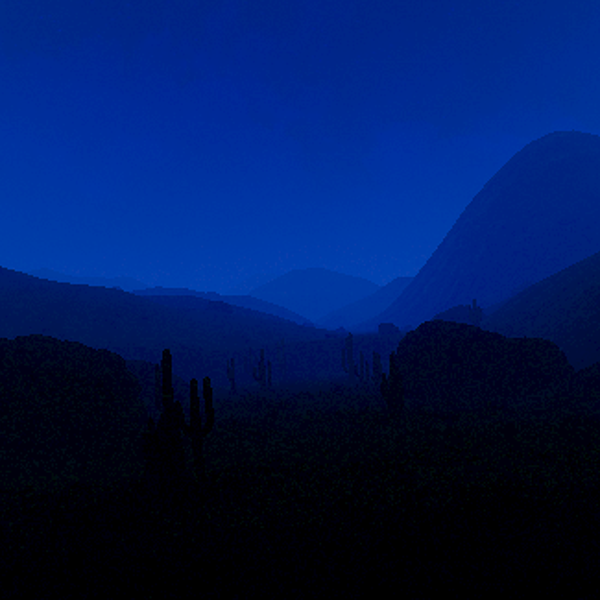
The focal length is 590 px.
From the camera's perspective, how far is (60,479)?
18.1m

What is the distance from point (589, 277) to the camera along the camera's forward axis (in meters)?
68.1

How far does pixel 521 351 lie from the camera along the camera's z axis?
34955 millimetres

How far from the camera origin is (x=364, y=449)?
66.4 feet

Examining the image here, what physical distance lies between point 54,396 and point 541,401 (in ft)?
79.1

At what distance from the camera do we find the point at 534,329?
65.6m

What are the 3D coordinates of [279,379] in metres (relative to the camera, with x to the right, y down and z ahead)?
(-2.44, 9.75, 71.31)

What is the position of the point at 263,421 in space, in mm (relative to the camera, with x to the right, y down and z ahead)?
(-1871, 6241, 29642)

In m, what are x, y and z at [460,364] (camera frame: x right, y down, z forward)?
(9.93, 4.03, 36.16)

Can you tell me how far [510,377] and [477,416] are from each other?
917 cm

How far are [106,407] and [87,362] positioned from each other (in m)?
2.94

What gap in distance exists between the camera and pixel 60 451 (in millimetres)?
23196

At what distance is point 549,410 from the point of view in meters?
27.1

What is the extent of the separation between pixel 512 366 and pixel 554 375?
2519 millimetres

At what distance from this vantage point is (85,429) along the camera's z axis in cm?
2451

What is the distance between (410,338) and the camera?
39715 mm
